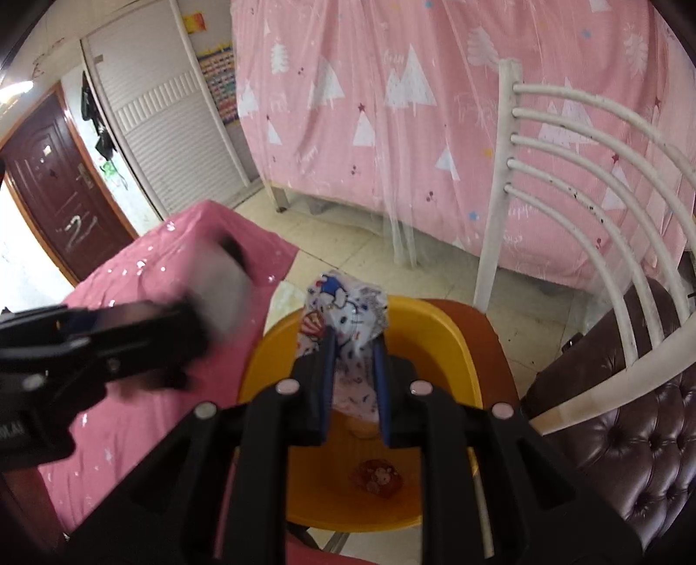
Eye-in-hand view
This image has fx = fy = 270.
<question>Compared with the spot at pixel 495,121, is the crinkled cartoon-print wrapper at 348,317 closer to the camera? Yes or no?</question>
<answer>yes</answer>
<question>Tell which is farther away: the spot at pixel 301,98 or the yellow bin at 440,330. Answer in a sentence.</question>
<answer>The spot at pixel 301,98 is farther.</answer>
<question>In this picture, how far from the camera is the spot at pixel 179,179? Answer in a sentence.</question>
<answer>It's about 160.7 cm away.</answer>
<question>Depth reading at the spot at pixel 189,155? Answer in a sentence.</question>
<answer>It's roughly 158.4 cm from the lens.</answer>
